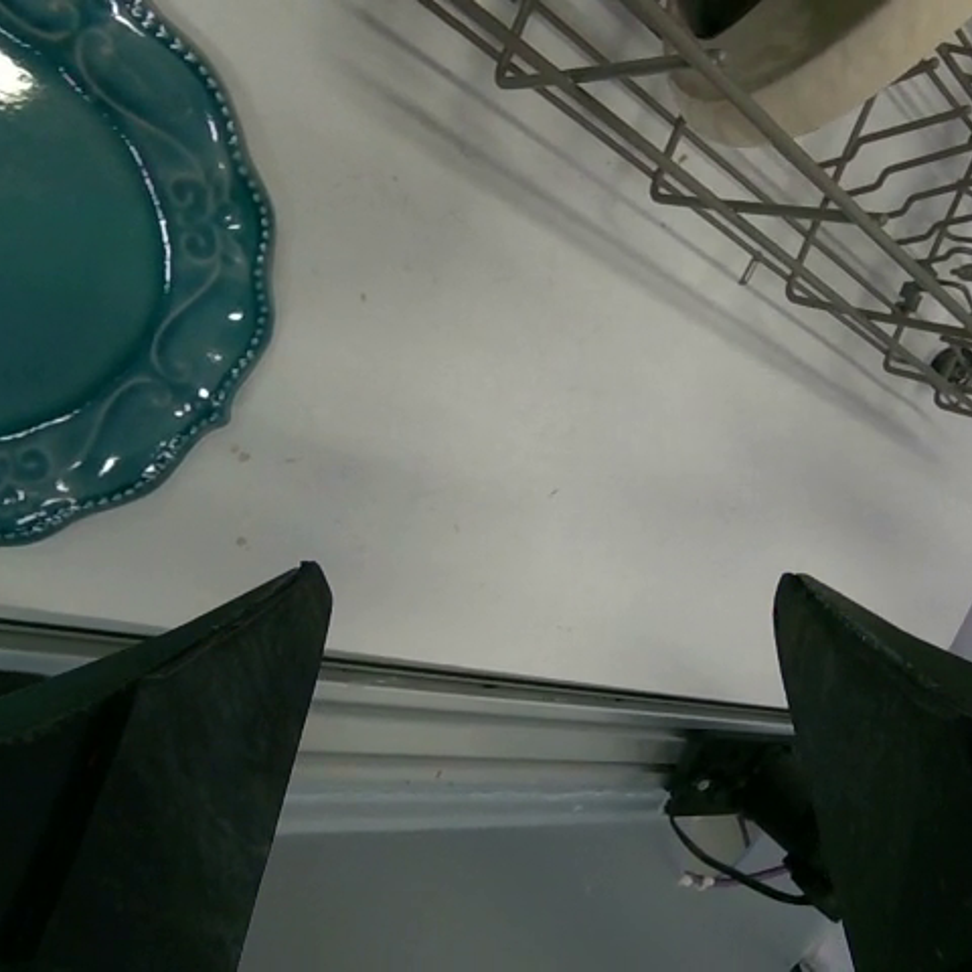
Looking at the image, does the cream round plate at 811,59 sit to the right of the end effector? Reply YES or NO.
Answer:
YES
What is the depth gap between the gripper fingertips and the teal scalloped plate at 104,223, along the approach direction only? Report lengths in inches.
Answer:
6.3 inches
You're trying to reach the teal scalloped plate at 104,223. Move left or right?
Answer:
left
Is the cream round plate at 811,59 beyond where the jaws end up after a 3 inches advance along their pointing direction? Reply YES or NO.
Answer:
YES
